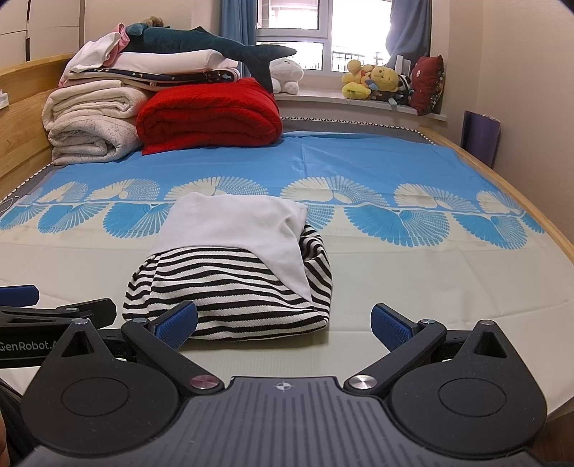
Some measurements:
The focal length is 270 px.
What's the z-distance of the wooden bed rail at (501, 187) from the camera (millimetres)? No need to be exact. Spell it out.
seven hundred four millimetres

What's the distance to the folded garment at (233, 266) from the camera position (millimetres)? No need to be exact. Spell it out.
three hundred thirty-six millimetres

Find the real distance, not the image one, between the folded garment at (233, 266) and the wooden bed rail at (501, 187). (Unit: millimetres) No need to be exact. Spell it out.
nine hundred thirty-eight millimetres

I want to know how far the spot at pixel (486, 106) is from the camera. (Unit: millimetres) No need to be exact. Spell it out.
one thousand sixty-three millimetres

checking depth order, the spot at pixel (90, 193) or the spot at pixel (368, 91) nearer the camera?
the spot at pixel (90, 193)

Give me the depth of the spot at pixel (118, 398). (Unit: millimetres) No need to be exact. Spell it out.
forty-three millimetres

